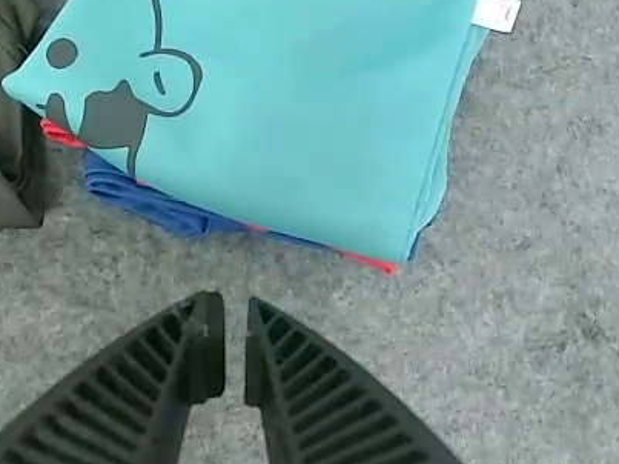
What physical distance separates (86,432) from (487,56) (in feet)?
0.946

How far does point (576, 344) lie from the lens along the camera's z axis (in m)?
0.340

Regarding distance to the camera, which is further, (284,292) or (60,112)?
(284,292)

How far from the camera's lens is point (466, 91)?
330mm

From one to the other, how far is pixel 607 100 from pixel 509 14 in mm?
125

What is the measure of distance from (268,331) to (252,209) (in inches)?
4.36

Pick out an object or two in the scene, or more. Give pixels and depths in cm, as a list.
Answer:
- teal shirt [291, 48]: 23.4 cm

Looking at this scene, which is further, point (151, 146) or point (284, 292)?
point (284, 292)

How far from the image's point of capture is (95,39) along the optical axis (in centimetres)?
22.5

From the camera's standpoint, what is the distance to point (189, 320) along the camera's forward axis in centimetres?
12.5

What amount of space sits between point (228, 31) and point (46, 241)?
11.1 cm

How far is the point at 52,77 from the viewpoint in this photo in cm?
21.8

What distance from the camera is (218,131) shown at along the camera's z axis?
22.6 centimetres

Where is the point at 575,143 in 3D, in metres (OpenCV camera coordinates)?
(0.128, -0.043, 0.346)

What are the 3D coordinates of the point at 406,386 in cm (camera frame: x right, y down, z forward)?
(4.2, 6.7, 31.2)

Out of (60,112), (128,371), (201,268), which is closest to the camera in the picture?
(128,371)

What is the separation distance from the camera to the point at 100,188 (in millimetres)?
257

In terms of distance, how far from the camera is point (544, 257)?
0.337 metres
